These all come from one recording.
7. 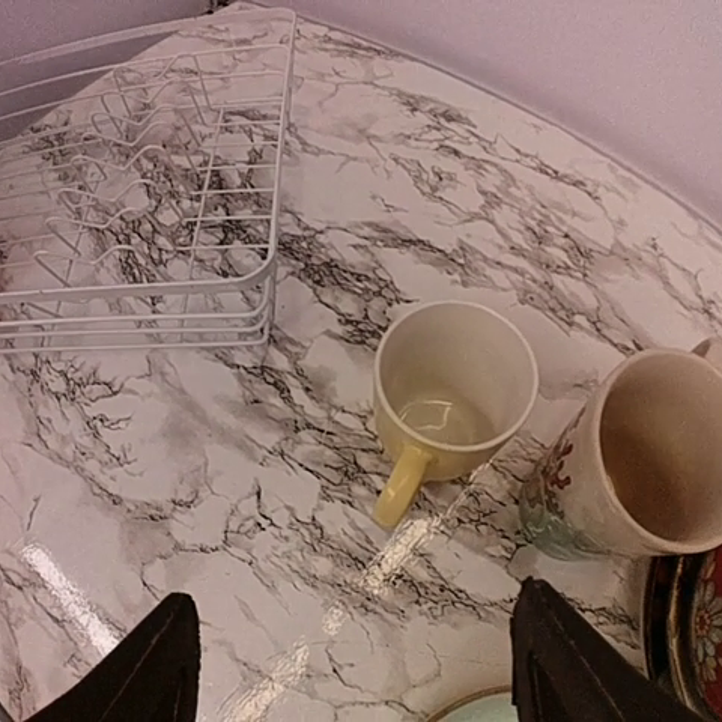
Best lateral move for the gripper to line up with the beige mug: right.
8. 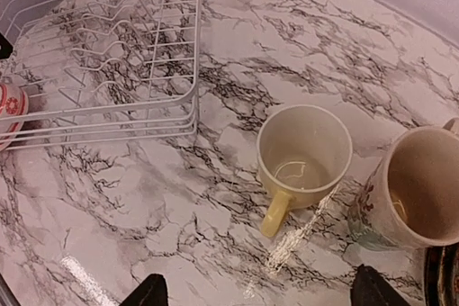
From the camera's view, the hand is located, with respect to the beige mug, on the left.
